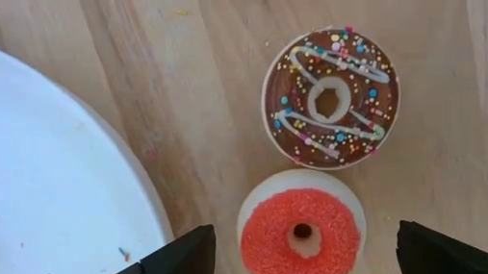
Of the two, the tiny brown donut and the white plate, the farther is the white plate.
